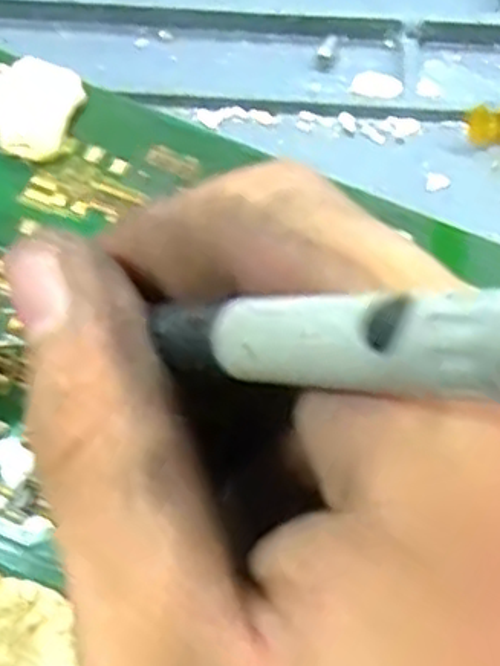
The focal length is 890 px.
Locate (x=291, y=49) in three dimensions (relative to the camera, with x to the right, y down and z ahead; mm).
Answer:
(14, -98, 312)

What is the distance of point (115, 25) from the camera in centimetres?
31.6

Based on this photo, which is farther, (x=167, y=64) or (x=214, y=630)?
(x=167, y=64)

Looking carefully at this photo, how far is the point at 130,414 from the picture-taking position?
100mm

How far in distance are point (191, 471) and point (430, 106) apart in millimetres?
228

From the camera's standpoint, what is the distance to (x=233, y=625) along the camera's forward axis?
9.6cm

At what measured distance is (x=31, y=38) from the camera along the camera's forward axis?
1.031ft

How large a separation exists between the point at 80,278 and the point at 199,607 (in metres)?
0.04

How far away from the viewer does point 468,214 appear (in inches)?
10.85

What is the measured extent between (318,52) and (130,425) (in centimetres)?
23.6

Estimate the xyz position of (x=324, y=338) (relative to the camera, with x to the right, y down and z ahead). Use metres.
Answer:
(0.008, 0.001, 0.097)

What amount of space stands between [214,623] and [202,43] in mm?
257

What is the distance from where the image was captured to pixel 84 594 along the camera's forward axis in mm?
101

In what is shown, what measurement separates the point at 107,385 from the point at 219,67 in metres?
0.23

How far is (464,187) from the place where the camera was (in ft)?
0.92

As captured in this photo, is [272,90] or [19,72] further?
[272,90]

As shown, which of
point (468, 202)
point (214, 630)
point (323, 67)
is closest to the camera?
point (214, 630)

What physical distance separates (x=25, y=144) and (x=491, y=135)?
0.17 meters

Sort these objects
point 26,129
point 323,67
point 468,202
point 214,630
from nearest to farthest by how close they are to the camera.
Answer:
1. point 214,630
2. point 26,129
3. point 468,202
4. point 323,67

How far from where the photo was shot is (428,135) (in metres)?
0.29

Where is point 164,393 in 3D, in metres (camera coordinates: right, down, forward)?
(-0.010, 0.007, 0.103)

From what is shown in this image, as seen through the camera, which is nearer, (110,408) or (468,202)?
(110,408)

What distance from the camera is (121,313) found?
10.5 cm
